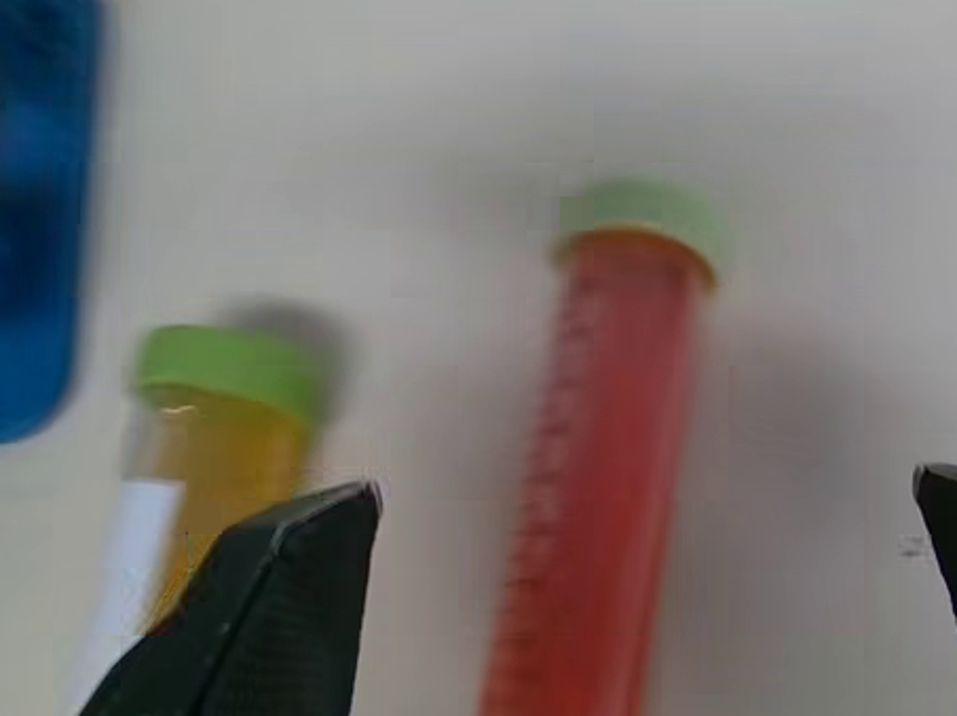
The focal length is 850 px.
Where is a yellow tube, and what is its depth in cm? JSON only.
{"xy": [203, 457], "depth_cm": 16.1}
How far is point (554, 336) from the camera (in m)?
0.167
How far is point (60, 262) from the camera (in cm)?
18.2
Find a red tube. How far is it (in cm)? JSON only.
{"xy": [598, 518], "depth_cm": 14.6}
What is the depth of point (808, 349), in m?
0.163
